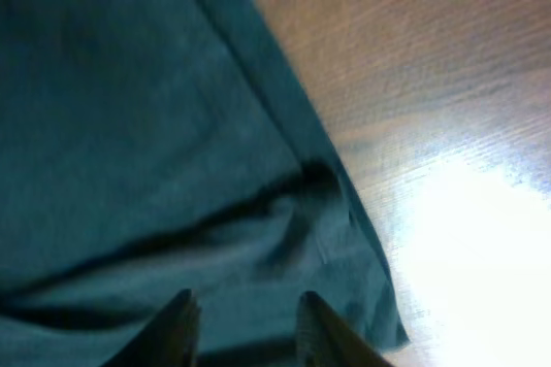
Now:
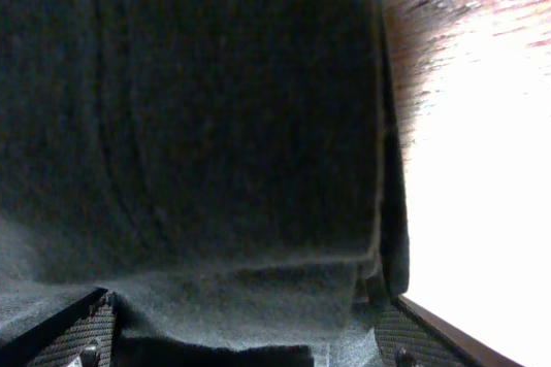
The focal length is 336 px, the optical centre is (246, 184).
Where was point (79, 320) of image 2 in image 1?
on the gripper
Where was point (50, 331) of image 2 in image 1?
on the gripper
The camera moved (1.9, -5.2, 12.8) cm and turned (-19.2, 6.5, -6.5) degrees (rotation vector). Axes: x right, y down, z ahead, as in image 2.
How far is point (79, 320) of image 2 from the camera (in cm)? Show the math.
Same point in image 1: it moves with the camera, so can't triangulate
Depth by eye ≈ 7.4 cm
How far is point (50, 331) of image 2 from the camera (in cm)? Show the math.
Same point in image 1: it moves with the camera, so can't triangulate
Depth by eye ≈ 6.6 cm
